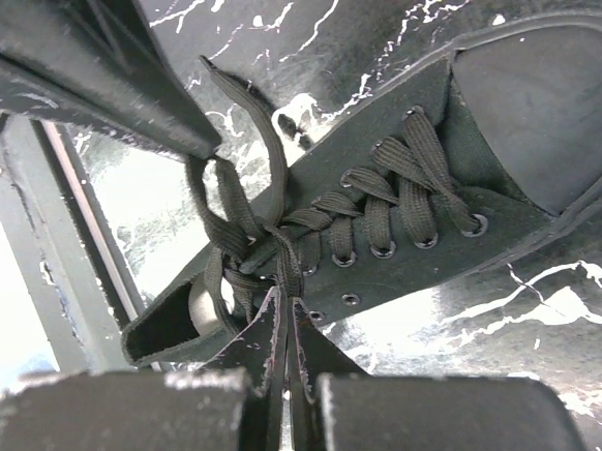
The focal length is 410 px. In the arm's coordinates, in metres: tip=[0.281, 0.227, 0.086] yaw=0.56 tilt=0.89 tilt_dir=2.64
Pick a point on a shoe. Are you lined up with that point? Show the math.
Shoe: at (477, 159)
Where the gripper would land, going straight down: (321, 290)
Gap right in the picture ≈ 0.059 m
Gap up in the picture ≈ 0.051 m
Picture right, in the arm's axes = (cos(yaw), sin(yaw)) = (cos(0.56), sin(0.56)) = (0.847, 0.531)
Picture up, in the arm's axes = (-sin(yaw), cos(yaw)) = (-0.531, 0.847)
Move = gap right × picture right + gap up × picture up = 0.059 × (0.847, 0.531) + 0.051 × (-0.531, 0.847) = (0.023, 0.075) m
Goal = tip + move = (0.281, 0.227) + (0.023, 0.075) = (0.304, 0.302) m
Distance to move = √(0.023² + 0.075²) = 0.078 m
Lined up (within 0.02 m)? 0.078 ≥ 0.02, so no
